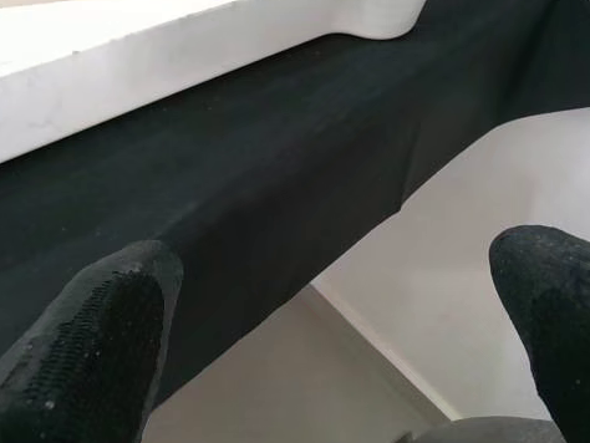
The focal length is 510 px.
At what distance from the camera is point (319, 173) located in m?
0.23

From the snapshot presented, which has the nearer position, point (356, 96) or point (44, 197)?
point (44, 197)

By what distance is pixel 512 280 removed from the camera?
94 millimetres

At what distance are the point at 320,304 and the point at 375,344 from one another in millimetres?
119

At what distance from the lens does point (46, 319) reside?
73 mm

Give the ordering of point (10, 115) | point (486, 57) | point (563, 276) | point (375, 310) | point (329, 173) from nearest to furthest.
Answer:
1. point (563, 276)
2. point (10, 115)
3. point (329, 173)
4. point (486, 57)
5. point (375, 310)

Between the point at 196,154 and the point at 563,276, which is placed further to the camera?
the point at 196,154

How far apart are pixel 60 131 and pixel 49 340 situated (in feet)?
0.45

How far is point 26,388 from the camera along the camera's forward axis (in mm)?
61

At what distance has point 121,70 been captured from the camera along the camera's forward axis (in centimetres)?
18.3

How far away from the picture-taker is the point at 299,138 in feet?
0.71

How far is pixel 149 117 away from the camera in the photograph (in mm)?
208

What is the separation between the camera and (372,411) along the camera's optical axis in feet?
2.84

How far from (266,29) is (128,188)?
0.10m

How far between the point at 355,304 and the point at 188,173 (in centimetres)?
72.3

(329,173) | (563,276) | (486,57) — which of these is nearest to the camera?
(563,276)

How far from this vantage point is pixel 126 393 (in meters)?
0.07

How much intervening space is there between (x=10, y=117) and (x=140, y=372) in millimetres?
122

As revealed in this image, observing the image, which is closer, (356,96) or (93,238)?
(93,238)

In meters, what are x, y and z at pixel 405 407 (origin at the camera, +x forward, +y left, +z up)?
(0.875, -0.188, -0.317)

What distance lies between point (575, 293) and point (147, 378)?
0.224 feet

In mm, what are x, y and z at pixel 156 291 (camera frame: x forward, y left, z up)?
(90, 24, -12)

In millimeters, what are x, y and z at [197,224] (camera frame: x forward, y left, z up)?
(186, 36, -1)
